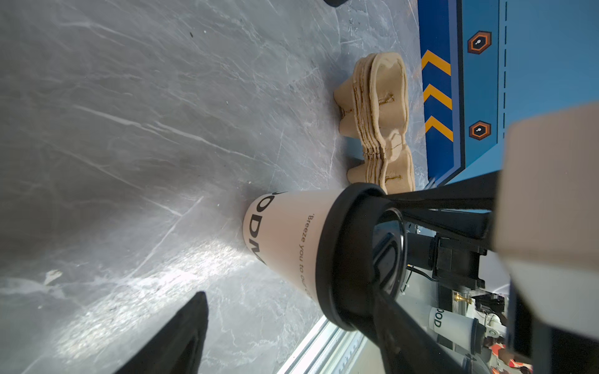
Operator: How much further along its pointing direction must the tool tip go to reach the level of the cup seen at (292, 233)? [cm]
Robot: 4.8 centimeters.
